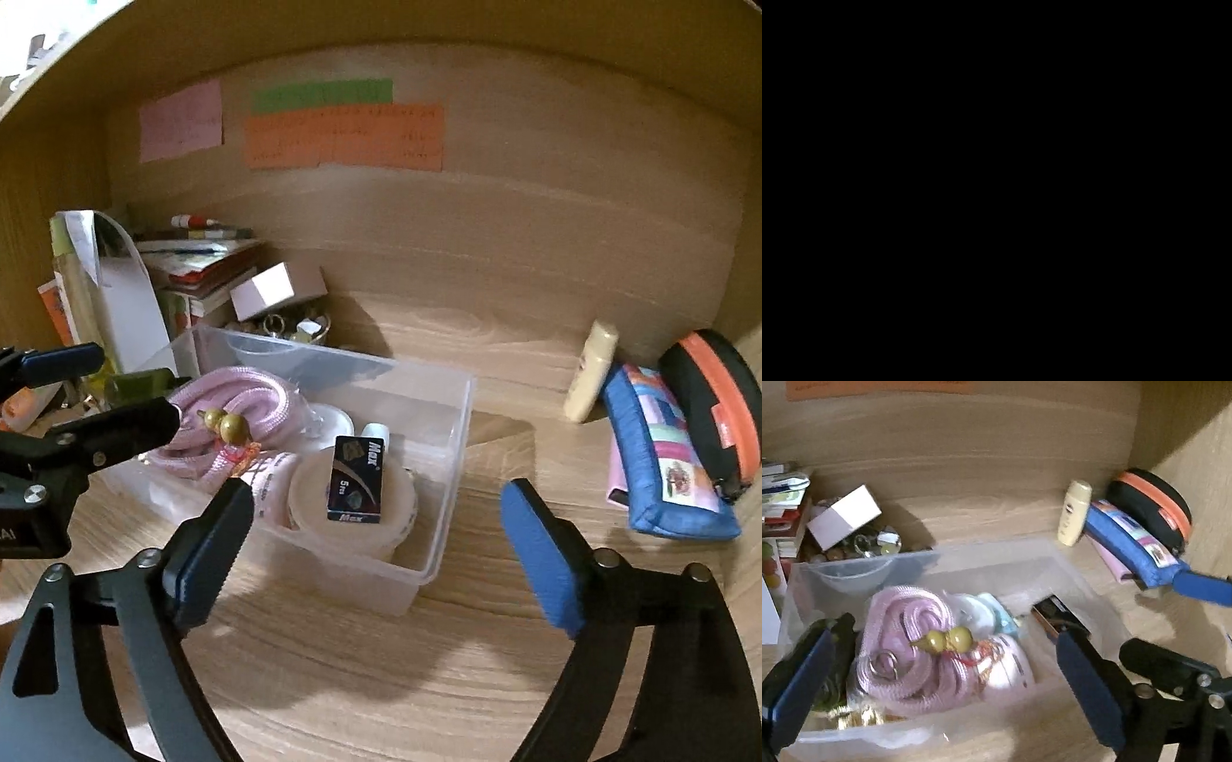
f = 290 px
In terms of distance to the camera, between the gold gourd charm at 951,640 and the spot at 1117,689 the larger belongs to the gold gourd charm at 951,640.
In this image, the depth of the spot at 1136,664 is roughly 126 mm.
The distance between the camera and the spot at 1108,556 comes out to 411 mm.
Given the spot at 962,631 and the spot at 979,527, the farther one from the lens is the spot at 979,527.
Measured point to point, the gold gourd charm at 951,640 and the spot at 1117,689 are 123 mm apart.
